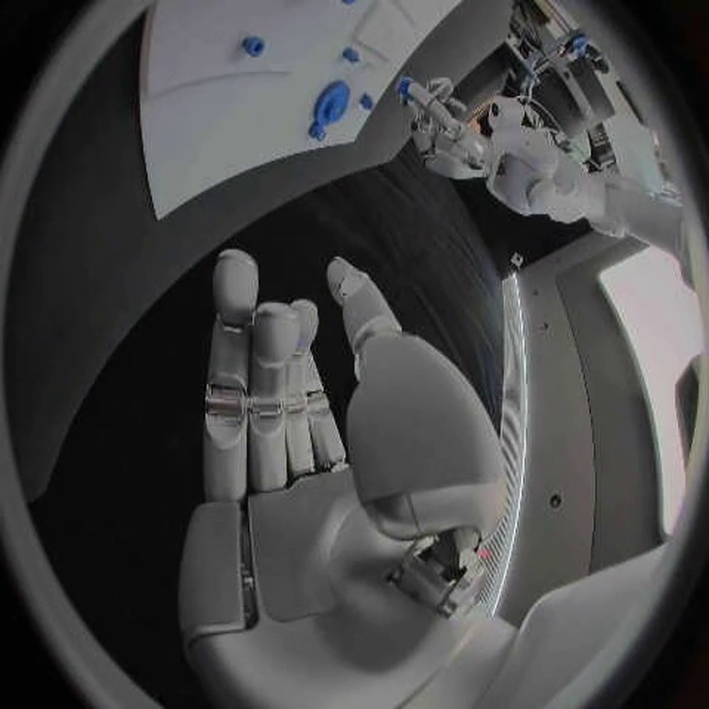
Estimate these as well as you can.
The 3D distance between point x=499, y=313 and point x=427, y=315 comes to 57.1 in.
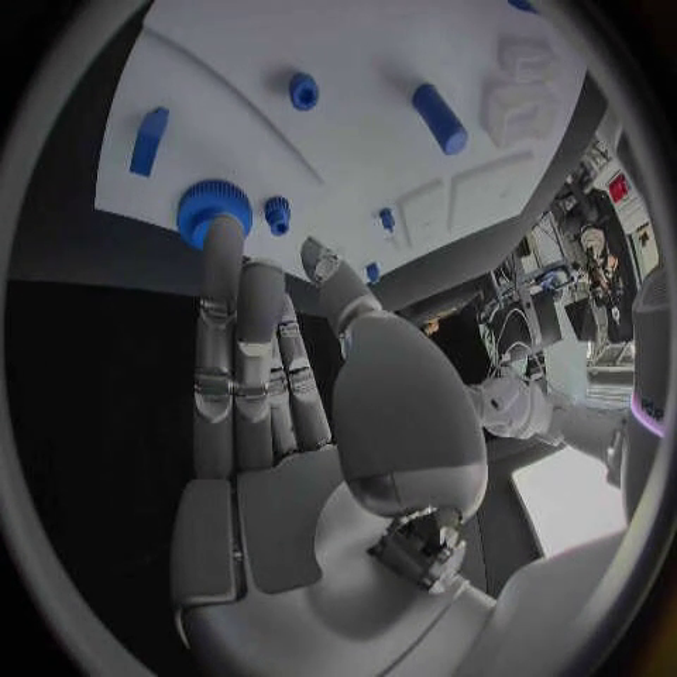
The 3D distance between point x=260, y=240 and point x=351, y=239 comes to 4.2 in.
